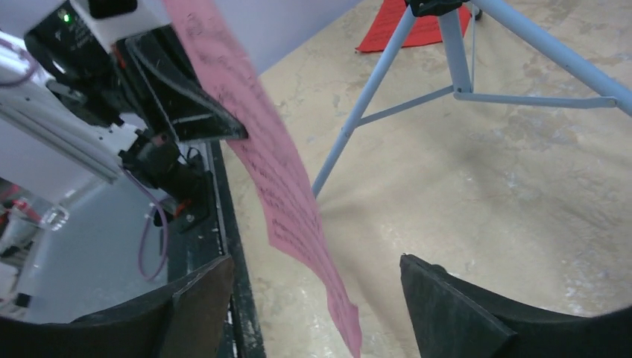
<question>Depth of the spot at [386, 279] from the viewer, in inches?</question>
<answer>Roughly 14.7 inches.</answer>
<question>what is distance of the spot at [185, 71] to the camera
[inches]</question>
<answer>Roughly 11.4 inches.</answer>
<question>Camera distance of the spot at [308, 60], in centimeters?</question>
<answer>Roughly 74.9 centimeters.</answer>
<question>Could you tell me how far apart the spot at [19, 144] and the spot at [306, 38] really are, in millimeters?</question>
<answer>Roughly 815 millimeters.</answer>
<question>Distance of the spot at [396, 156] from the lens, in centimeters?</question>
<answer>Roughly 46.8 centimeters.</answer>
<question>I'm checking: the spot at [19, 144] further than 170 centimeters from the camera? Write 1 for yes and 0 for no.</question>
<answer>0</answer>
